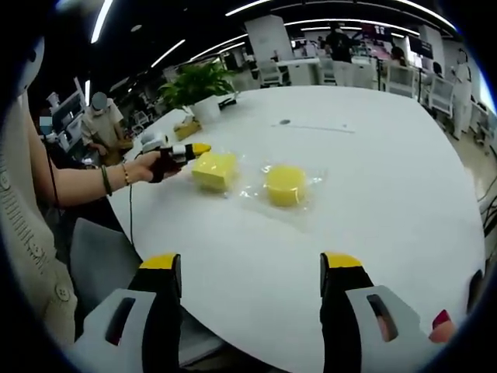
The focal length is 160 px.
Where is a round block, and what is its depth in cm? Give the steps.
Position in the image: (285, 185)
Opposite edges: (285, 165), (285, 207)
Size in the image = 207 − 165 = 42 px
Real size ≈ 8.3 cm
Depth = focal length × real size / size in the image = 160 × 8.3 / 42 = 31.6 cm
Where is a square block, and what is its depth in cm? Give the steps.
Position in the image: (215, 170)
Opposite edges: (191, 169), (237, 174)
Size in the image = √((237 − 191)² + (174 − 169)²) = 46 px
Real size ≈ 11.3 cm
Depth = focal length × real size / size in the image = 160 × 11.3 / 46 = 39.3 cm
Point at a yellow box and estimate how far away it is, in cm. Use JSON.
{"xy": [185, 128], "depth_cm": 72.1}
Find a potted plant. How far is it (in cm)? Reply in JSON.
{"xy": [198, 85], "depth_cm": 64.8}
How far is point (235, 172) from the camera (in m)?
0.410
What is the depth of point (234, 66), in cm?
450.0
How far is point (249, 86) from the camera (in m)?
4.707
